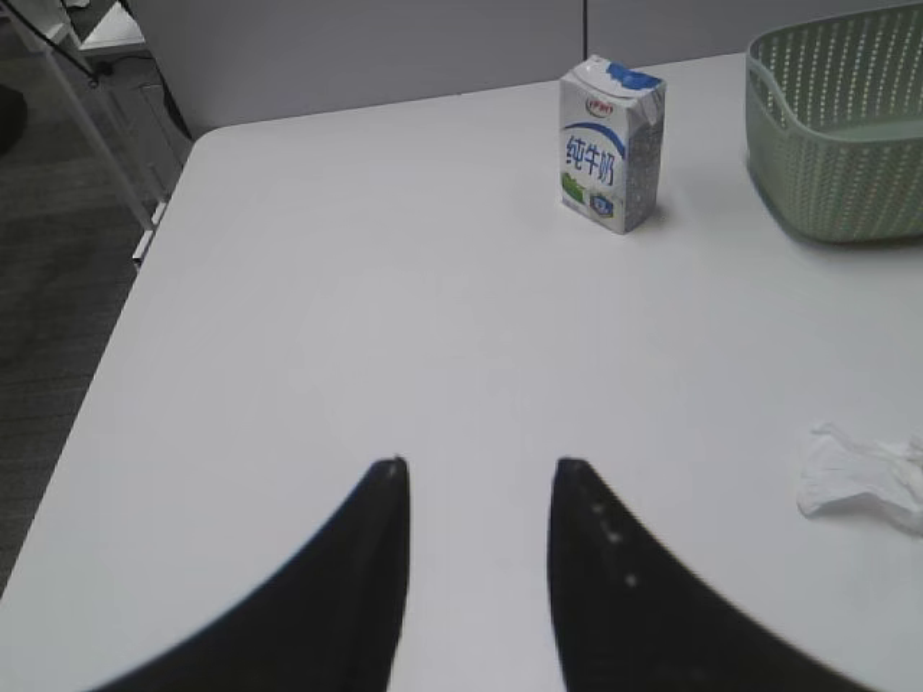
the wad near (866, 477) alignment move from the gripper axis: 7.9 in to the right and 5.1 in down
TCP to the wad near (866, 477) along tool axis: 8.2 in
